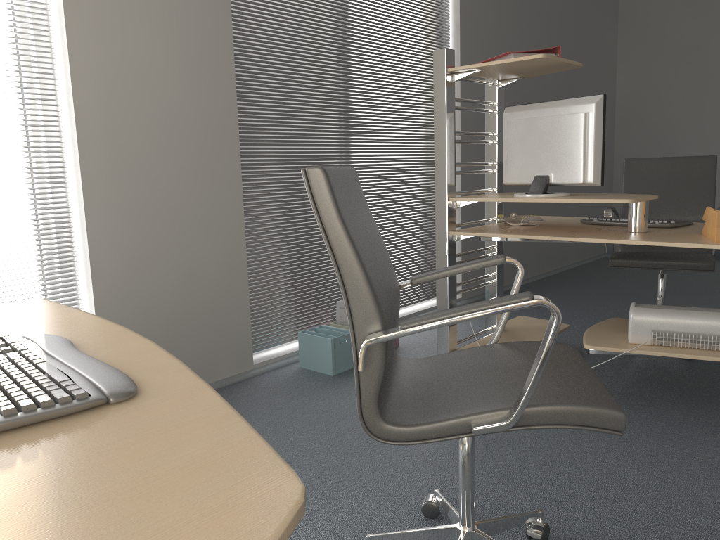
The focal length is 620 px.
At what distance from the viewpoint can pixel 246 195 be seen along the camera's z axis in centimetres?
320

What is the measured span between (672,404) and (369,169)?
2.15 m

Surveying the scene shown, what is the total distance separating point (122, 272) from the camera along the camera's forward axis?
2656 millimetres

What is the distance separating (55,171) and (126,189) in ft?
0.91

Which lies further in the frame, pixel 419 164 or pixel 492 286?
pixel 419 164

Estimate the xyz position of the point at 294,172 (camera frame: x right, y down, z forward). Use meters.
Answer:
(-0.36, -0.54, 3.44)

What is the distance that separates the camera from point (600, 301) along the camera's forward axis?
4663 mm

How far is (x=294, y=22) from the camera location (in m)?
3.35

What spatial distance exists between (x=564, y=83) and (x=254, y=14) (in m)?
3.57

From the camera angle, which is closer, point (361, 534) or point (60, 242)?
point (361, 534)

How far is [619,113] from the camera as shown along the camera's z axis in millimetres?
6727

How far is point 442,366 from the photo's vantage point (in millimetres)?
1668

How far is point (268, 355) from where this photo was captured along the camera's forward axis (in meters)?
3.39

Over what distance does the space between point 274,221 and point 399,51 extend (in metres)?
1.51

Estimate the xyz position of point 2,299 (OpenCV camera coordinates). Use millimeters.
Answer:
(-1366, 114, 2382)

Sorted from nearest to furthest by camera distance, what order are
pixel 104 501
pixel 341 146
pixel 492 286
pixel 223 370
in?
pixel 104 501
pixel 223 370
pixel 492 286
pixel 341 146

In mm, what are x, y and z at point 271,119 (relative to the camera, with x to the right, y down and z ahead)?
(-469, -791, 3286)

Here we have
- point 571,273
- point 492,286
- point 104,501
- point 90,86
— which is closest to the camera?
point 104,501

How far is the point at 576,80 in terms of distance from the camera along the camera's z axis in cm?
593

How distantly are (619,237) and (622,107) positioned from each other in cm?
483

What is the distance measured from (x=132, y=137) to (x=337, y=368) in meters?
1.48

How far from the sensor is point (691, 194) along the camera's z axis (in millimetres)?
3498
